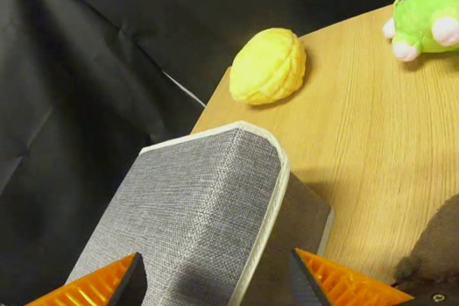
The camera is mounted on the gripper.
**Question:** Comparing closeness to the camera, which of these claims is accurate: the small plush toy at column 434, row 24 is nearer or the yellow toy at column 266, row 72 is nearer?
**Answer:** the small plush toy is nearer

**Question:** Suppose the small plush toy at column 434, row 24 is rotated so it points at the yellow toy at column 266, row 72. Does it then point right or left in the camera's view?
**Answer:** left

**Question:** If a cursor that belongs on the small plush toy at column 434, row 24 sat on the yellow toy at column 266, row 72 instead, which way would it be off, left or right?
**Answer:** left

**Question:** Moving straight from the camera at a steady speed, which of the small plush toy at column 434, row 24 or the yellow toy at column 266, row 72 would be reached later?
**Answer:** the yellow toy

